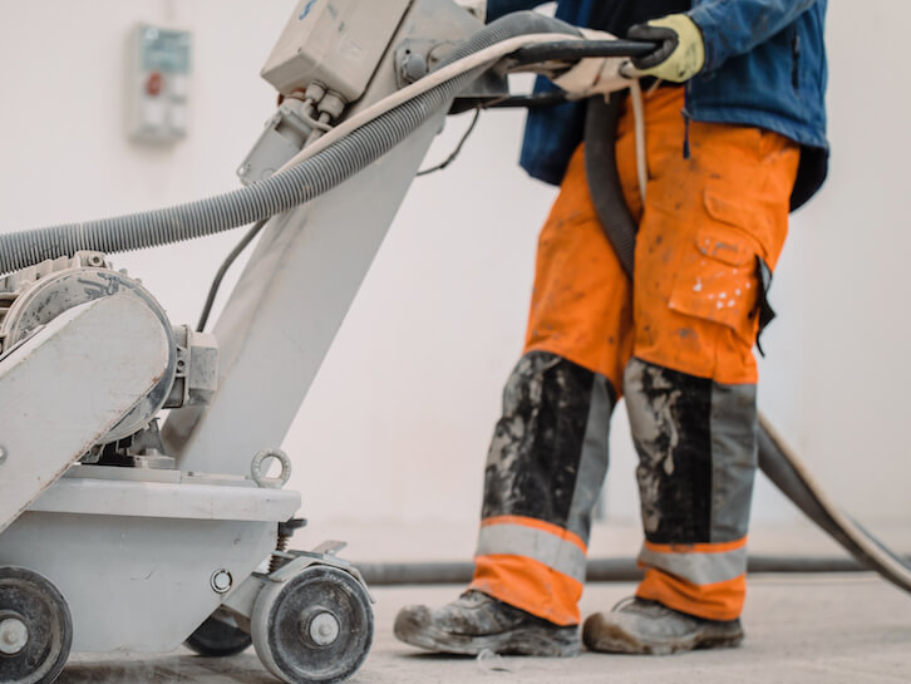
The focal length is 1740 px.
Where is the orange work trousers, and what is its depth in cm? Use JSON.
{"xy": [643, 367], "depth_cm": 287.0}
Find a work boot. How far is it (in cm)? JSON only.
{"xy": [483, 629], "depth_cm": 277.0}
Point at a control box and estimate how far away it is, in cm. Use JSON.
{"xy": [340, 26], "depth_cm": 257.4}
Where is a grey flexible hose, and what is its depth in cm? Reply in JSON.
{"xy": [175, 217], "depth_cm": 244.0}
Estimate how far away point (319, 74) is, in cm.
258.1
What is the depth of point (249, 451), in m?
2.50
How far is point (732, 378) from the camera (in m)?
2.84
